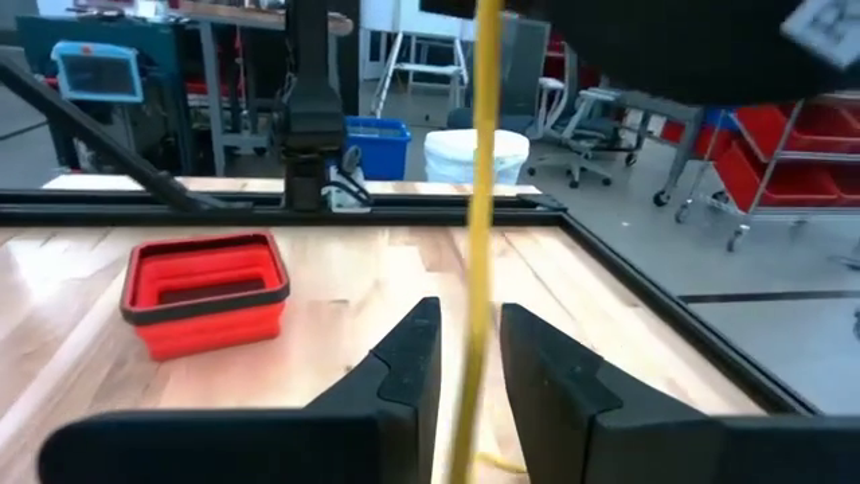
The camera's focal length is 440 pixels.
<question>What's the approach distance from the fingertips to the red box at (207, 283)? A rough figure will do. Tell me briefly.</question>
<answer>274 mm from the fingertips.</answer>
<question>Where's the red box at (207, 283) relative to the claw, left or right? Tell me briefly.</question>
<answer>Left, judging by the image.</answer>
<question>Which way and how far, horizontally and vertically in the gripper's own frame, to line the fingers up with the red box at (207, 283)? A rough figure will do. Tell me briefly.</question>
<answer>You'd move 223 mm left and 122 mm down.</answer>
